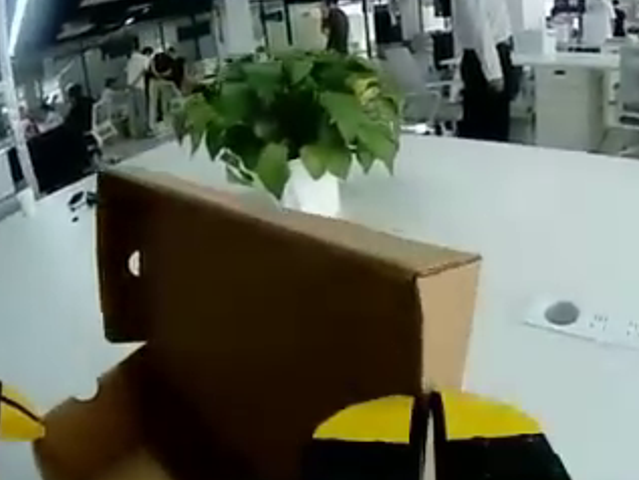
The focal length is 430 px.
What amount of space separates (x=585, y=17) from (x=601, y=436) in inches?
219.35

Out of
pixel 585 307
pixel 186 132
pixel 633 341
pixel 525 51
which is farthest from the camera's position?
pixel 525 51

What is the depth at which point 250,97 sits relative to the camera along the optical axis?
56.9 centimetres

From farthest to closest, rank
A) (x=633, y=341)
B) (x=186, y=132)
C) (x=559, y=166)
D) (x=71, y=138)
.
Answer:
(x=71, y=138), (x=559, y=166), (x=186, y=132), (x=633, y=341)

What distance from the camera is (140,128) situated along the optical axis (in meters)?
5.41

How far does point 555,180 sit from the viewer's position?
2.323 ft

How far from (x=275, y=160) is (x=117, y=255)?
0.29 metres

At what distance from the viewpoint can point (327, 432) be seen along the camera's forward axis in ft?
0.30

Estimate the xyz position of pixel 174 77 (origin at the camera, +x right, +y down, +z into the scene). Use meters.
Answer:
(-2.108, -2.138, 5.349)

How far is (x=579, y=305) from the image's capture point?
406mm

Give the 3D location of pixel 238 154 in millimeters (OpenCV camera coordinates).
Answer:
(-127, -128, 637)

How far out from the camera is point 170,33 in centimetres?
566.3

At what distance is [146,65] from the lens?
512.1 centimetres

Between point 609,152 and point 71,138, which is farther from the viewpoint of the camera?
point 71,138

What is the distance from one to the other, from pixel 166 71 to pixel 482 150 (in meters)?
5.44

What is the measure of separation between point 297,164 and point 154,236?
399mm

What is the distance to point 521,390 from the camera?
336 millimetres

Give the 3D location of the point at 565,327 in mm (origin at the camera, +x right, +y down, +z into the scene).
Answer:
(252, 98, 385)

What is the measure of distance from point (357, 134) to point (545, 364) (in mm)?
403

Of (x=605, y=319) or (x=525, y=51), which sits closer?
(x=605, y=319)

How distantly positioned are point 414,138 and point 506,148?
0.27 metres

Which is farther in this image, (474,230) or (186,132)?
(186,132)

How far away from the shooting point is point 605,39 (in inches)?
153.58
